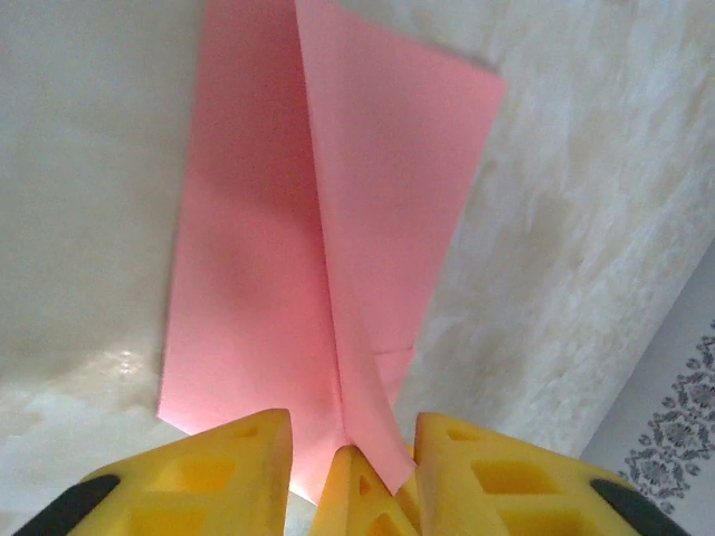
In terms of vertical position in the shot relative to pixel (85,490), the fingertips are further up.
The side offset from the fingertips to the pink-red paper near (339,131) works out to 0.4 centimeters to the left.
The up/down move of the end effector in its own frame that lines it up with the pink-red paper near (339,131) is 5.6 centimeters up.
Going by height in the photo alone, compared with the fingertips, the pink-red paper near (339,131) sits higher.
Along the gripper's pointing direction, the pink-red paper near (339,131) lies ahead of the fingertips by 4.3 centimeters.
